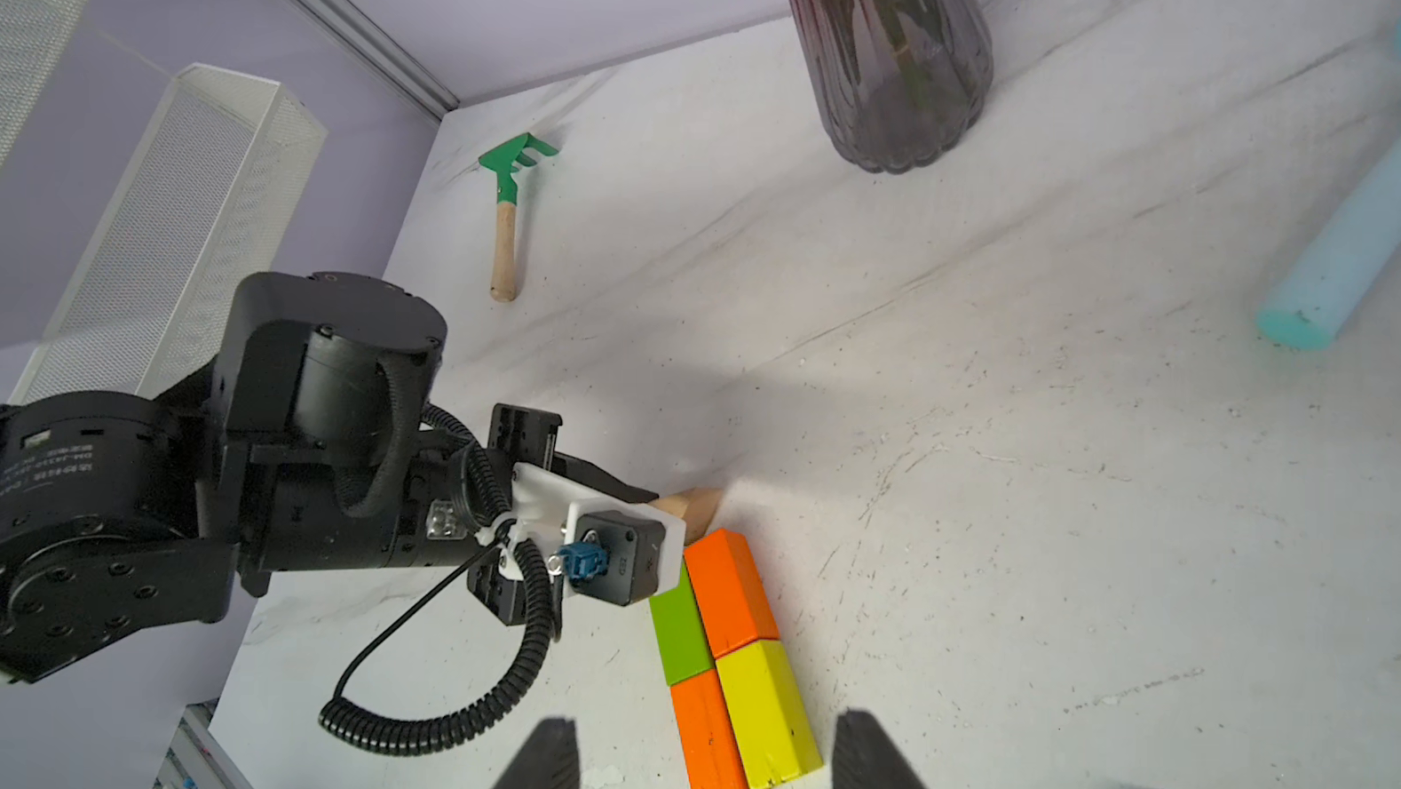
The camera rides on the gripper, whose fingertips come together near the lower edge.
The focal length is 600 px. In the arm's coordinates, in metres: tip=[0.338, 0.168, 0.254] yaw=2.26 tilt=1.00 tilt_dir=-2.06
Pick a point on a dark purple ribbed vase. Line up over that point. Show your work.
Dark purple ribbed vase: pixel (890, 24)
Where the gripper would land: (960, 719)
Offset right in the image ≈ 0.032 m (measured parallel to the ground, though from here the point appears left of the landing spot)
Offset up in the image ≈ 0.299 m
Image right, in the arm's axes = (cos(yaw), sin(yaw)) = (cos(2.26), sin(2.26)) = (-0.636, 0.772)
Image up, in the arm's axes = (-sin(yaw), cos(yaw)) = (-0.772, -0.636)
Move = offset right * image right + offset up * image up = 0.032 * (-0.636, 0.772) + 0.299 * (-0.772, -0.636) = (-0.251, -0.165) m
Target = tip + move = (0.338, 0.168) + (-0.251, -0.165) = (0.087, 0.003) m
Distance to move = sqrt((-0.251)^2 + (-0.165)^2) = 0.300 m
Lined up before moving (within 0.02 m)? 0.300 >= 0.02, so no
